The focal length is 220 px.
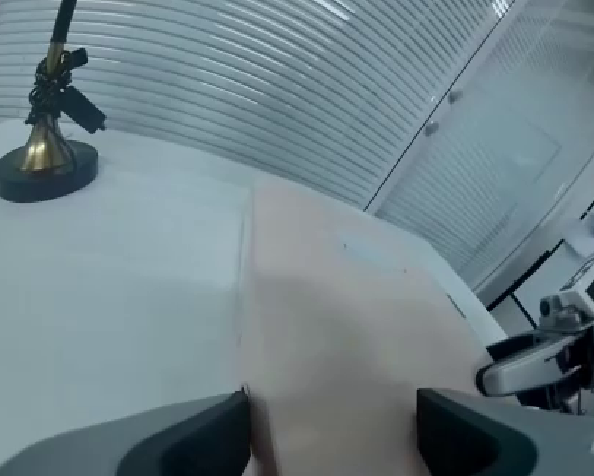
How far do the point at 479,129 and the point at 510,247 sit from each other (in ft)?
2.772

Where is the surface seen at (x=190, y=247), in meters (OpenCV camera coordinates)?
(-0.103, 0.007, 0.211)

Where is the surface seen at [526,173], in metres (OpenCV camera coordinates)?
(0.897, -0.322, 0.620)

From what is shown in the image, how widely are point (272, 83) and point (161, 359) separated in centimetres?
47.8

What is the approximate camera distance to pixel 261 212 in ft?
0.484

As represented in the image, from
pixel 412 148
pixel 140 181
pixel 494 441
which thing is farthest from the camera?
pixel 412 148

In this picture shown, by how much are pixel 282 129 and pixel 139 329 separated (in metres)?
0.449

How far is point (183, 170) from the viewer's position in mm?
339

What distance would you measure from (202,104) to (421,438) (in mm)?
540

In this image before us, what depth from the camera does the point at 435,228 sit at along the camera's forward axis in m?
0.711

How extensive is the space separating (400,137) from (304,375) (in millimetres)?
589

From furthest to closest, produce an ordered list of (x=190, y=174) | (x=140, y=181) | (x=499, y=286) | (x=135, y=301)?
(x=499, y=286), (x=190, y=174), (x=140, y=181), (x=135, y=301)

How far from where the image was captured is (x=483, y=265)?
94.7 cm

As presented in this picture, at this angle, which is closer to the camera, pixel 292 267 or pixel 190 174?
pixel 292 267

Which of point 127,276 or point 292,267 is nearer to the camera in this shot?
point 292,267

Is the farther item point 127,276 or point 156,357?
point 127,276

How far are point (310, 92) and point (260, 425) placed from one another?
1.708 feet

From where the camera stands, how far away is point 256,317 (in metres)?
0.092

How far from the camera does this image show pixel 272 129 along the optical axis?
0.461m

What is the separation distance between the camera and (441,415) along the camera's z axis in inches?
1.87

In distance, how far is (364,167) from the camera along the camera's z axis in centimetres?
54.2

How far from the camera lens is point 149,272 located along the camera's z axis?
0.165 m

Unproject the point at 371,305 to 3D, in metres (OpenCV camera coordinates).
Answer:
(0.041, 0.037, 0.113)
